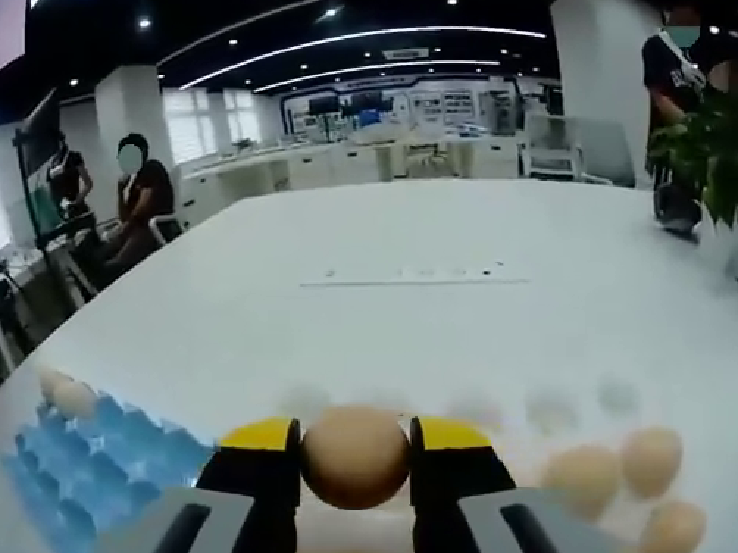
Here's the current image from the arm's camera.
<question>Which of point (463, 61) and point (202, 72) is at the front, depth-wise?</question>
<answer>Point (202, 72).</answer>
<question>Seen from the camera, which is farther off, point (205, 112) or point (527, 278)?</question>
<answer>Point (205, 112).</answer>
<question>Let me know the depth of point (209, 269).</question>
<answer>Approx. 0.48 m.</answer>
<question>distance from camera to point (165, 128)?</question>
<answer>Approx. 3.55 m.</answer>
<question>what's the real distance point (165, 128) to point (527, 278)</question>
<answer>Approx. 5.07 m.</answer>
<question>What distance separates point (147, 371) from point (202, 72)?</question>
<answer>Approx. 6.17 m.</answer>
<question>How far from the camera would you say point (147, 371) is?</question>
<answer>Approx. 0.26 m.</answer>
